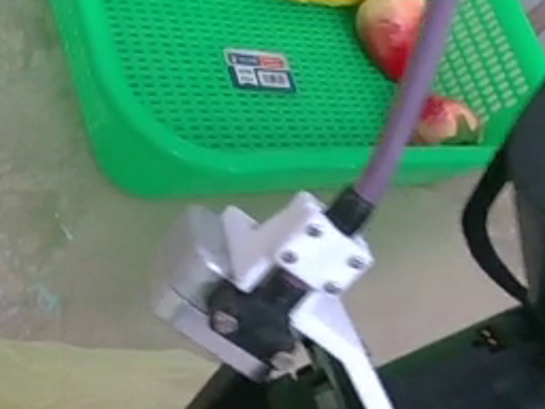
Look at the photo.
which one closer to camera, the spot at pixel (x=399, y=371) or the spot at pixel (x=407, y=105)?
the spot at pixel (x=407, y=105)
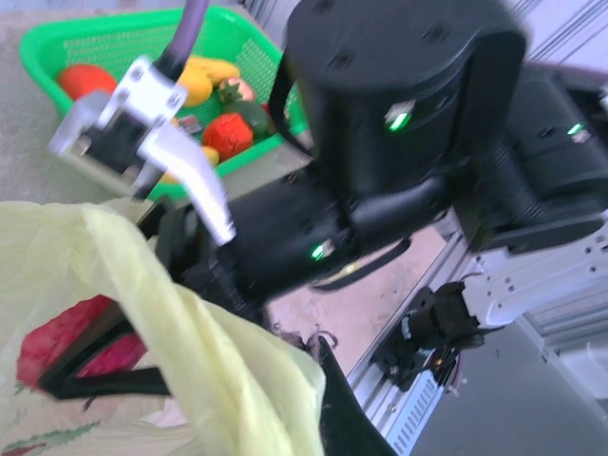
which one closer to camera, the spot at pixel (x=437, y=424) or the spot at pixel (x=499, y=218)?
the spot at pixel (x=499, y=218)
